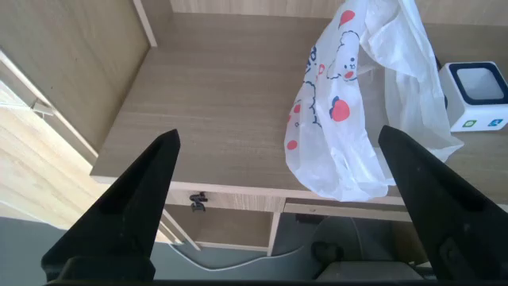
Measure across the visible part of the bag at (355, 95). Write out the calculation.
Real span ≈ 24.8 cm
Opposite edges: (332, 20), (387, 192)
Span in the image = √((387 - 332)² + (192 - 20)²) = 181 px
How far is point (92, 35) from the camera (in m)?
0.436
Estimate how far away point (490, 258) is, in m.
0.069
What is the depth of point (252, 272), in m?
1.006
